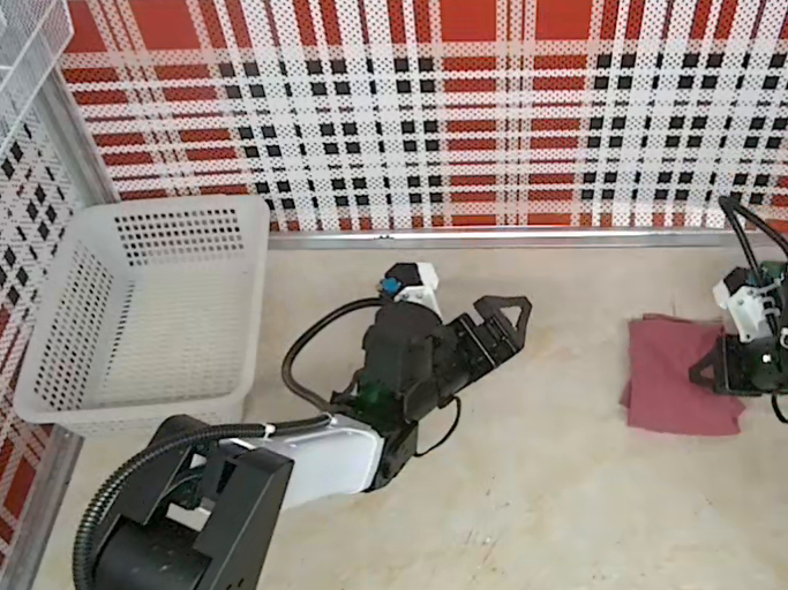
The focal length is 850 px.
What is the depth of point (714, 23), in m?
1.020
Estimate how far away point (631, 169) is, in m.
1.226
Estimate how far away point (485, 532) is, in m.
0.948
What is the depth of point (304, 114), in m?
1.126
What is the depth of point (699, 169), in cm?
121.9
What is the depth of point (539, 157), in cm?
119.1
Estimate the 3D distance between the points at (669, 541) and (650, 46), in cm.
59.7
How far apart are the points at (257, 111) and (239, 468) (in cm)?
70.2
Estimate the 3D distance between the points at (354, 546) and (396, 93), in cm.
57.3
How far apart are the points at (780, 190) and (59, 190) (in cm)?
99.9
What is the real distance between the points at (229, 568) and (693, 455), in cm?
63.7
